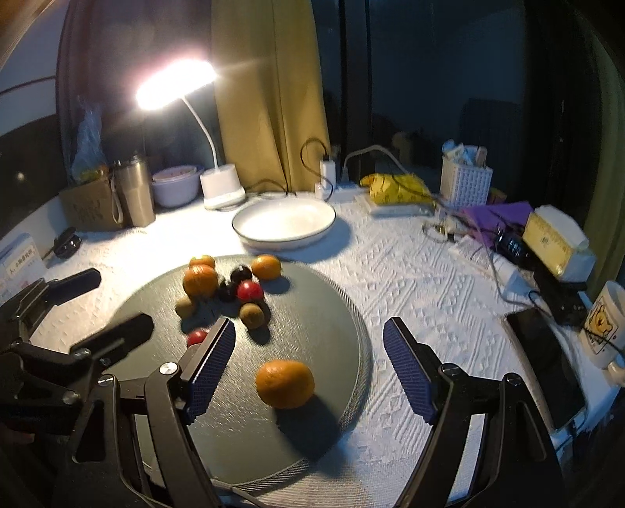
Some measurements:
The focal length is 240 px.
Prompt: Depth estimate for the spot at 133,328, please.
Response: 10cm

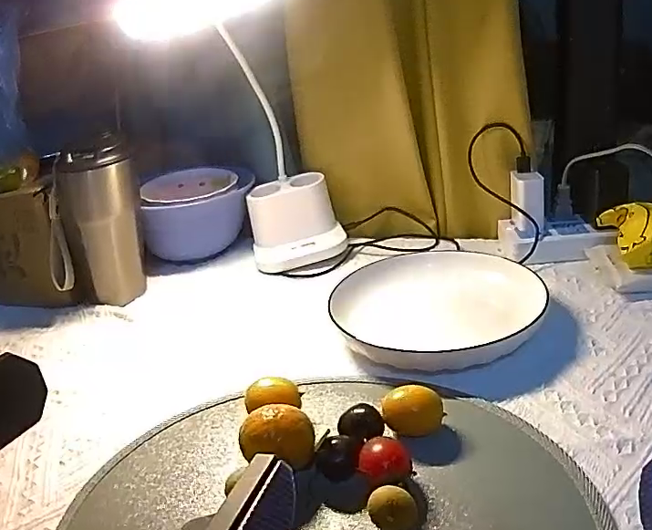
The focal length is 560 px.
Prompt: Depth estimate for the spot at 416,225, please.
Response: 66cm

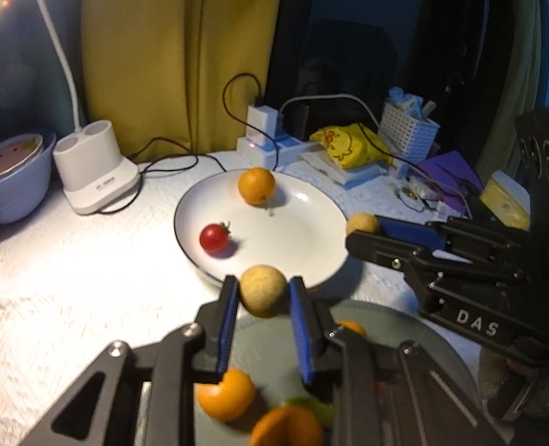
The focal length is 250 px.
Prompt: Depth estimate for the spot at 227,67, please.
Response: 29cm

